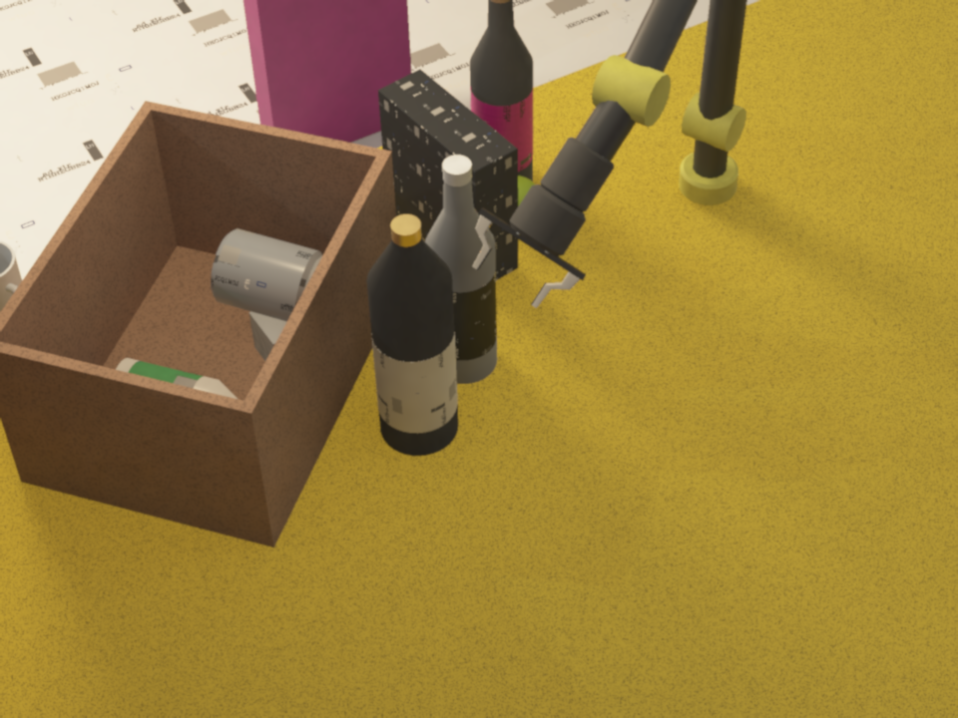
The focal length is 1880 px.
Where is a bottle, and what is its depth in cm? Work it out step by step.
Pixel: (413, 343)
Opposite edges: (371, 336), (454, 333)
Span in pixels = sqrt((454 - 371)**2 + (336 - 333)**2) = 83 px
Real span ~ 8.6 cm
Depth = focal length * real span / span in pixels = 1880 * 8.6 / 83 = 194.8 cm
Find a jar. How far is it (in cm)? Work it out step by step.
Pixel: (261, 273)
Opposite edges: (253, 311), (274, 238)
Span in pixels = sqrt((274 - 253)**2 + (311 - 238)**2) = 76 px
Real span ~ 8.4 cm
Depth = focal length * real span / span in pixels = 1880 * 8.4 / 76 = 207.8 cm
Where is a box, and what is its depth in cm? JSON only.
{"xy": [438, 135], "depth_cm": 214.0}
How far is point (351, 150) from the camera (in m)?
2.083
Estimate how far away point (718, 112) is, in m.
2.236
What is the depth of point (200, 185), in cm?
220.4
